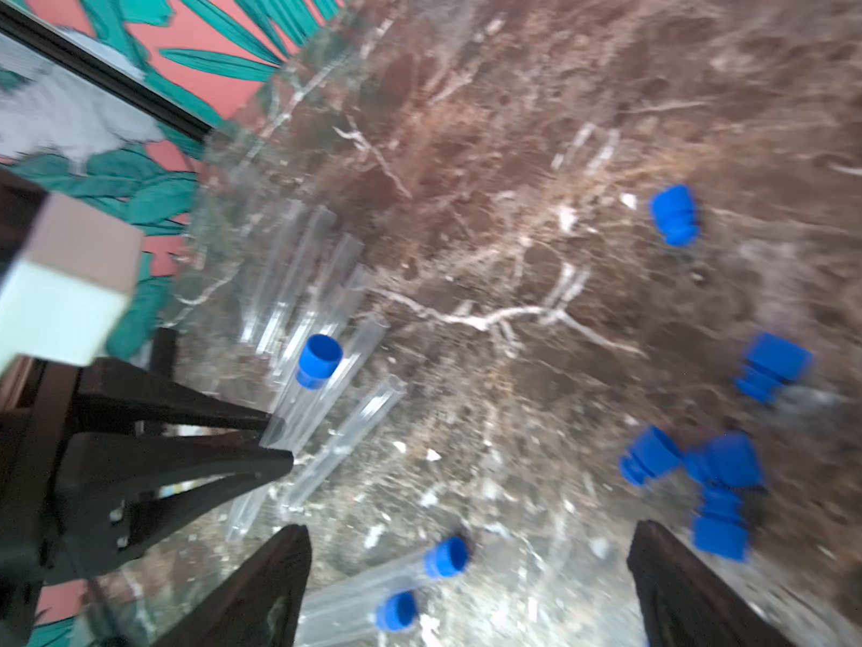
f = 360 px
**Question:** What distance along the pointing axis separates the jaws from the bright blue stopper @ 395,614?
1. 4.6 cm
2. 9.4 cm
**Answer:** 1

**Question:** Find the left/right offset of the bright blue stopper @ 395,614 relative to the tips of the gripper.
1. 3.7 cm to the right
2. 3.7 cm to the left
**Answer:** 2

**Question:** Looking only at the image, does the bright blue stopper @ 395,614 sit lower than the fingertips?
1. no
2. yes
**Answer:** 2

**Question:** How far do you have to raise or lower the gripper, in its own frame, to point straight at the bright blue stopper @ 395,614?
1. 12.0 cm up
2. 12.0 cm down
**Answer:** 2

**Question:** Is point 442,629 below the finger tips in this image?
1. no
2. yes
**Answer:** 2

